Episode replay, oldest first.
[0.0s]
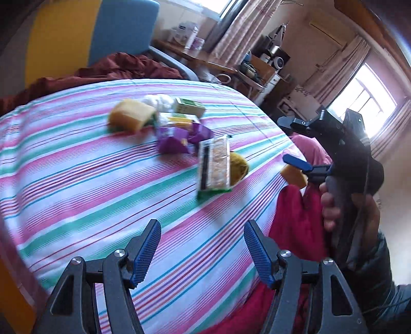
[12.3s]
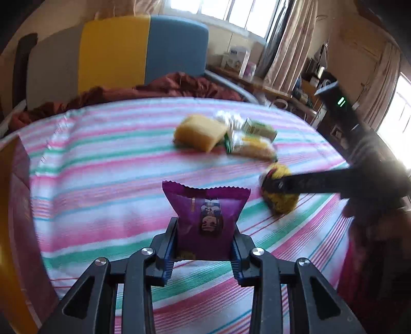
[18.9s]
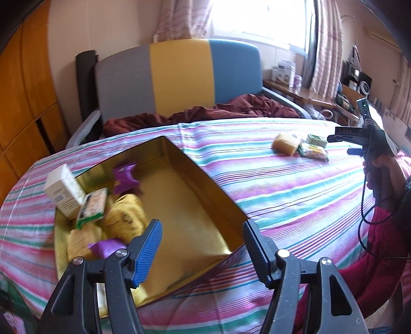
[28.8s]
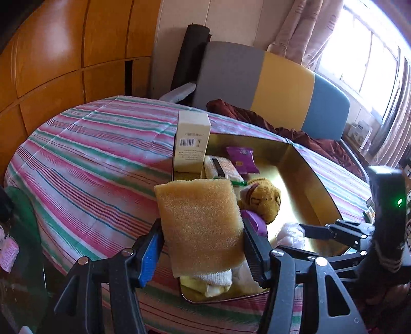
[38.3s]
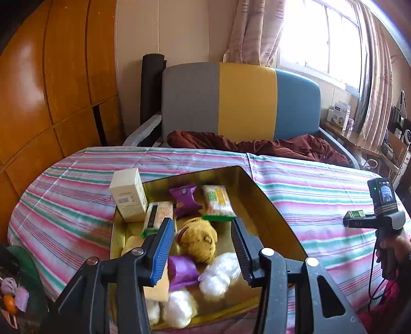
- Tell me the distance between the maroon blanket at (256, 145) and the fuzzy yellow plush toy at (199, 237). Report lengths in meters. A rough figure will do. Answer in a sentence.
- The Euclidean distance from the maroon blanket at (256, 145) to the fuzzy yellow plush toy at (199, 237) measures 0.42 m.
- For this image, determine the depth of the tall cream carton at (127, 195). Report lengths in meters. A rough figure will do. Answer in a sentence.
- Measured from the camera, the tall cream carton at (127, 195) is 0.25 m away.
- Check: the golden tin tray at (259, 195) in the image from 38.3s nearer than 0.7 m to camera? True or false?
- true
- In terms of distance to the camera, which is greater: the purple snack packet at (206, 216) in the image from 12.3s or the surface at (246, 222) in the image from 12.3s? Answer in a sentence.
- Looking at the purple snack packet at (206, 216) in the image from 12.3s and the surface at (246, 222) in the image from 12.3s, the one further back is the surface at (246, 222) in the image from 12.3s.
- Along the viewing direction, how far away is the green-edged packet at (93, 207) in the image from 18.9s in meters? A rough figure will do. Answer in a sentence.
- From where the picture was taken, the green-edged packet at (93, 207) in the image from 18.9s is about 0.21 m away.
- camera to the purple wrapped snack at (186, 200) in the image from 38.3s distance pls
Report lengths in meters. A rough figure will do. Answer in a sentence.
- The camera is separated from the purple wrapped snack at (186, 200) in the image from 38.3s by 0.31 m.
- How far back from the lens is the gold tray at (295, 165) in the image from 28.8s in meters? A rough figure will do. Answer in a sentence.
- In camera coordinates, the gold tray at (295, 165) in the image from 28.8s has a depth of 0.32 m.
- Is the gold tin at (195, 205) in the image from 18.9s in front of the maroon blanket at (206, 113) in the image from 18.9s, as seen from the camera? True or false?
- true
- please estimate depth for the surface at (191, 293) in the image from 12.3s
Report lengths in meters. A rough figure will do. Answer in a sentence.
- From where the picture was taken, the surface at (191, 293) in the image from 12.3s is about 0.11 m away.
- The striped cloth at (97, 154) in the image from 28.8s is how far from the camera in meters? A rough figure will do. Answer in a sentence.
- Judging by eye, the striped cloth at (97, 154) in the image from 28.8s is 0.29 m from the camera.
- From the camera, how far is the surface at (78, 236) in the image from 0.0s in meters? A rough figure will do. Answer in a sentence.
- Judging by eye, the surface at (78, 236) in the image from 0.0s is 0.13 m from the camera.
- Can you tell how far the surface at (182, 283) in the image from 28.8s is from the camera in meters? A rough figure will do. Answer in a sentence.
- Relative to the camera, the surface at (182, 283) in the image from 28.8s sits at a depth of 0.13 m.
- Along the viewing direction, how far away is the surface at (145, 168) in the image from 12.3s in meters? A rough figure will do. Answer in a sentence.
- The surface at (145, 168) in the image from 12.3s is at a depth of 0.19 m.
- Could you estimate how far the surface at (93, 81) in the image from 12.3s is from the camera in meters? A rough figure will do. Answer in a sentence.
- Judging by eye, the surface at (93, 81) in the image from 12.3s is 0.55 m from the camera.
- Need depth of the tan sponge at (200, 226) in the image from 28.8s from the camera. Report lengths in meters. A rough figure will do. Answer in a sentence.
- Relative to the camera, the tan sponge at (200, 226) in the image from 28.8s sits at a depth of 0.10 m.
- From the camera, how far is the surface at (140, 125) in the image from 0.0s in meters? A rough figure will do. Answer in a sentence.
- The depth of the surface at (140, 125) in the image from 0.0s is 0.24 m.
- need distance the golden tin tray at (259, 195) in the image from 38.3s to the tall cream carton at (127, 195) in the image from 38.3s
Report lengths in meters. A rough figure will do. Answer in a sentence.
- Measured in 3D, the distance from the golden tin tray at (259, 195) in the image from 38.3s to the tall cream carton at (127, 195) in the image from 38.3s is 0.25 m.
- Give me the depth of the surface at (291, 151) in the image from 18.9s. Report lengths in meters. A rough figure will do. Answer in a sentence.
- Relative to the camera, the surface at (291, 151) in the image from 18.9s sits at a depth of 0.36 m.
